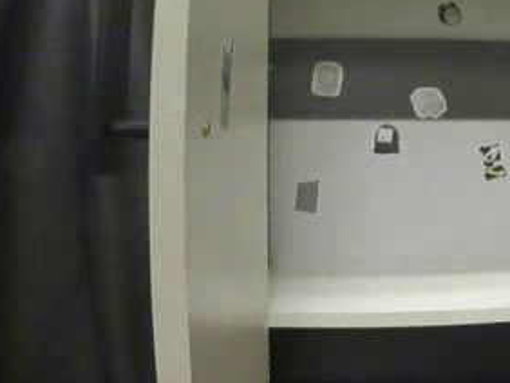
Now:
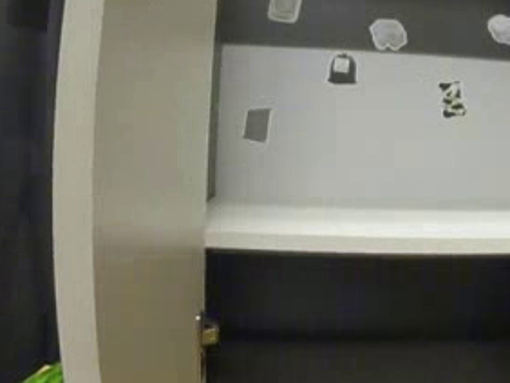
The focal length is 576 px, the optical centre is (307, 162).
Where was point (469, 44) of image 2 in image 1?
[506, 106]
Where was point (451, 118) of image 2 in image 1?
[492, 180]
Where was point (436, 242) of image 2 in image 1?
[482, 312]
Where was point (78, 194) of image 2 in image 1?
[177, 328]
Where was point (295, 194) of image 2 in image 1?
[348, 263]
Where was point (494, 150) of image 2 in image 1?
out of view
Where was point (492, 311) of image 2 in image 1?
out of view
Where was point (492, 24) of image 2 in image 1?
out of view
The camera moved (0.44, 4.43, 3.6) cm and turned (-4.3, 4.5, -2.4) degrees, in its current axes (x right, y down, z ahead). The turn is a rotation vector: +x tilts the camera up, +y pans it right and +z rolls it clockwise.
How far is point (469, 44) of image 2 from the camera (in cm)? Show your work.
Match in image 1: (506, 106)
Lens distortion: too large to triangulate
Depth by eye ≈ 76.1 cm
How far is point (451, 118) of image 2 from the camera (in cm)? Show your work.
Match in image 1: (492, 180)
Lens distortion: too large to triangulate
Depth by eye ≈ 76.8 cm
